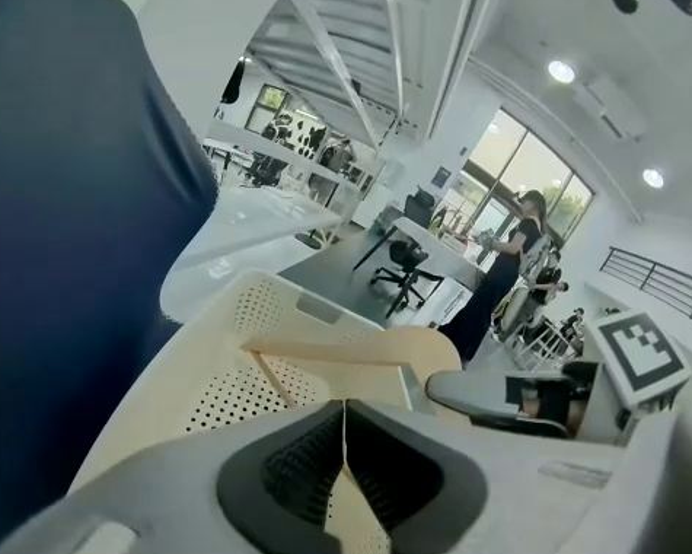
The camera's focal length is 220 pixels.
<question>Give me the range from the camera to point [498, 363].</question>
<answer>2.41 metres</answer>
<question>What distance separates point [227, 398] from the camera?</question>
<answer>0.25 metres</answer>
<question>What is the depth value of point [437, 190]?</question>
<answer>4.72 metres</answer>
<question>how far point [420, 287] from point [389, 286]</question>
<answer>0.50 metres</answer>
<question>Give me the range from the camera to point [359, 201].</question>
<answer>4.66 metres</answer>
<question>Could you check if point [297, 220] is closer to the camera than 0.78 metres?</question>
<answer>no</answer>
<question>Based on this photo, what's the distance between point [297, 220] and point [498, 363]?</question>
<answer>2.93 metres</answer>
<question>Checking: how far is point [420, 287] from my camera right now?</question>
<answer>2.65 metres</answer>
